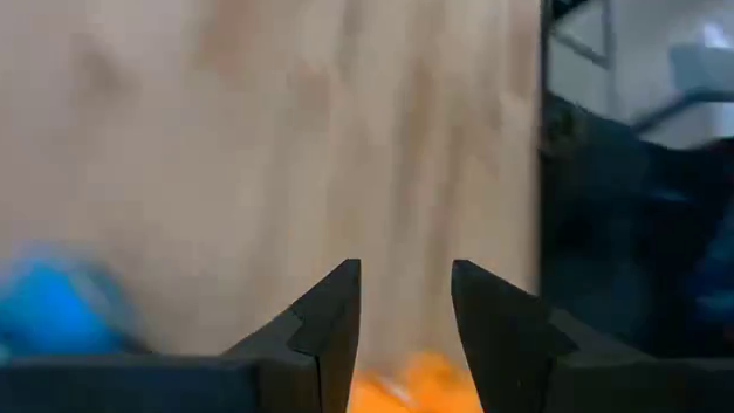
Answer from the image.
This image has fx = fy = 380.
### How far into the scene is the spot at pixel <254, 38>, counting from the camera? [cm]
From where the picture was taken, the spot at pixel <254, 38> is about 30.7 centimetres away.

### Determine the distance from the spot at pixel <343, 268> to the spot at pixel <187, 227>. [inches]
The real-world distance between the spot at pixel <343, 268> and the spot at pixel <187, 227> is approximately 8.0 inches.

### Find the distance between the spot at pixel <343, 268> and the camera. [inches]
Relative to the camera, the spot at pixel <343, 268> sits at a depth of 3.7 inches.

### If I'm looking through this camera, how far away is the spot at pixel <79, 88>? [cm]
The depth of the spot at pixel <79, 88> is 24.7 centimetres.

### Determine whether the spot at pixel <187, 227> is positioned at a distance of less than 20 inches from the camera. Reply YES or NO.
YES.

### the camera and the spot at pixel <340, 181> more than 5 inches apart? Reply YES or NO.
YES.

